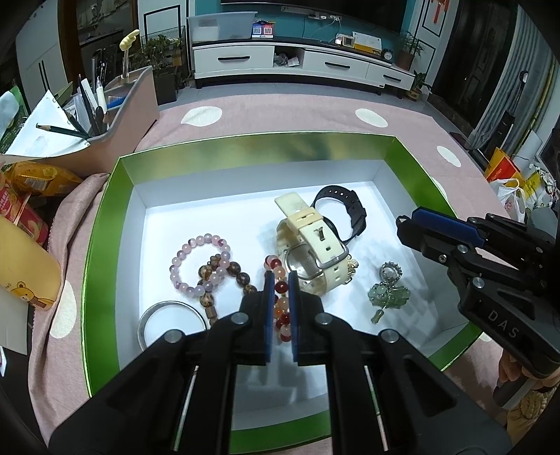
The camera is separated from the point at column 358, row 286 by eighteen centimetres.
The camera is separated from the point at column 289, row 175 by twenty-one centimetres.
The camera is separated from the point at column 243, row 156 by eighteen centimetres.
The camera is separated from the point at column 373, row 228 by twenty-two centimetres.
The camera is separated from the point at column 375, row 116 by thirty-nine centimetres.
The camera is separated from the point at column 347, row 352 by six centimetres.
